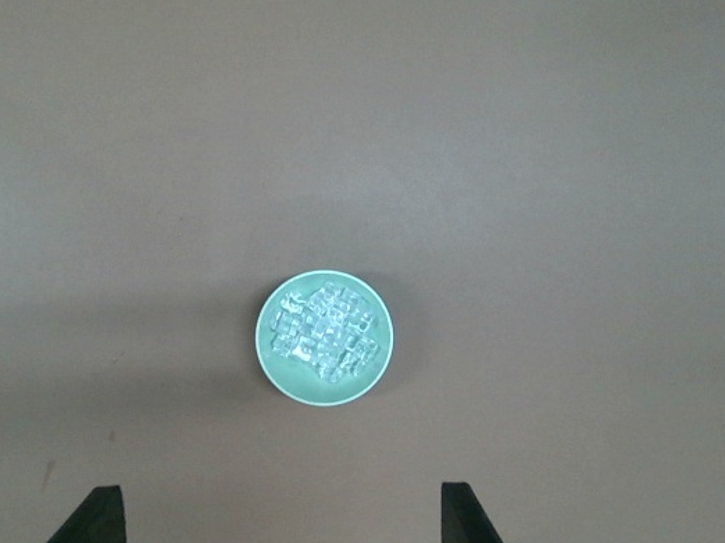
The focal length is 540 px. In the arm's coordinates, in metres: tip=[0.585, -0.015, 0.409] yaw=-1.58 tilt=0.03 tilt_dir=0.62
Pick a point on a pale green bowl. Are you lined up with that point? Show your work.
Pale green bowl: at (325, 339)
Where the gripper would land: (311, 322)
Gap right in the picture ≈ 0.013 m
Gap up in the picture ≈ -0.018 m
Picture right, in the arm's axes = (cos(yaw), sin(yaw)) = (cos(-1.58), sin(-1.58)) = (-0.009, -1.000)
Picture up, in the arm's axes = (-sin(yaw), cos(yaw)) = (1.000, -0.009)
Move = gap right · picture right + gap up · picture up = 0.013 · (-0.009, -1.000) + (-0.018) · (1.000, -0.009) = (-0.018, -0.013) m
Goal = tip + move = (0.585, -0.015) + (-0.018, -0.013) = (0.567, -0.028) m
Distance to move = √((-0.018)² + (-0.013)²) = 0.022 m
Lined up (within 0.02 m)? 0.022 ≥ 0.02, so no
